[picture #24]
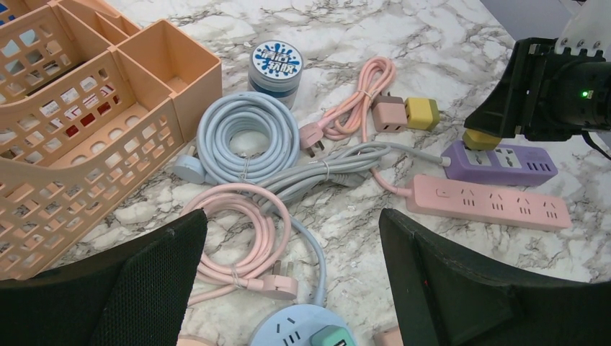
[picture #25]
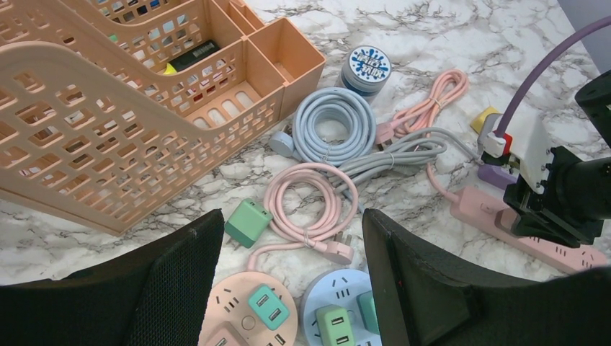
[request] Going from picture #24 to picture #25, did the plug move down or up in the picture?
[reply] down
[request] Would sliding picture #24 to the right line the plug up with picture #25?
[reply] no
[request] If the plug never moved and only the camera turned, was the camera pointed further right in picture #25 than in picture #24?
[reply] yes
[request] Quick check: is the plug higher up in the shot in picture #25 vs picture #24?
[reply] no
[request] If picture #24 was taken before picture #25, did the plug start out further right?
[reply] yes
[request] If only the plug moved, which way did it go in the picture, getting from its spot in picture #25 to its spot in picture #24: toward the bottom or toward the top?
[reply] toward the top
